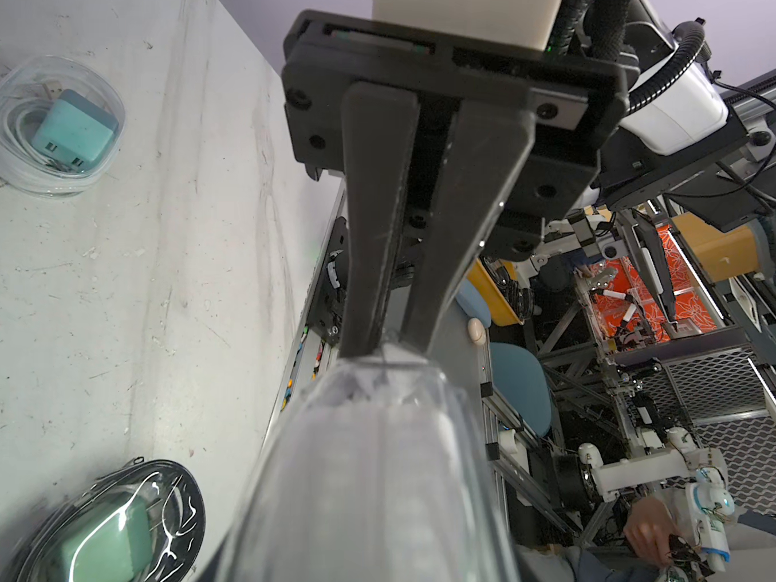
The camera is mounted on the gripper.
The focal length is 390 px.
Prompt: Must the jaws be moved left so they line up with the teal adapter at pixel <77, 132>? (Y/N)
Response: Y

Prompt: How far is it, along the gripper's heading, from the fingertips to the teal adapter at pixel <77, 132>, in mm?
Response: ~235 mm

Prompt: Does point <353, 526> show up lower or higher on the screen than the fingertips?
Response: lower

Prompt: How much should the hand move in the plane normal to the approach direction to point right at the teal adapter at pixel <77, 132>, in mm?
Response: left 221 mm, up 29 mm

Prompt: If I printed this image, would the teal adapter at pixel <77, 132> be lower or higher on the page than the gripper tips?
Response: higher

